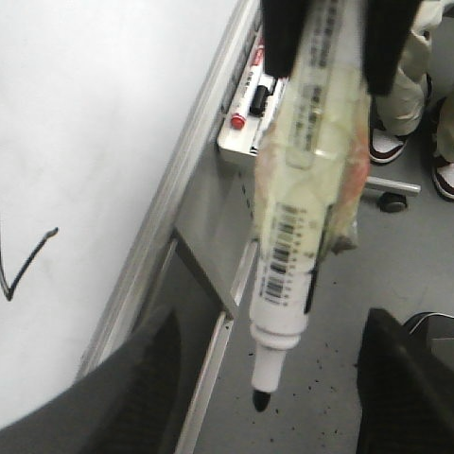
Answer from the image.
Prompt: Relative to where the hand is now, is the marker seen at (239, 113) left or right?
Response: left

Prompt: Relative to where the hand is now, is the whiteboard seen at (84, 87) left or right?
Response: left

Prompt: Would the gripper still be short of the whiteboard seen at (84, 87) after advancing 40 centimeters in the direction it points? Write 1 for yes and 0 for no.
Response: 0

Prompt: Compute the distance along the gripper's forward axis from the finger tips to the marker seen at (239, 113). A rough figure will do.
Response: about 0.41 meters

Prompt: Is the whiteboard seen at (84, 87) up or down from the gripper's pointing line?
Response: up

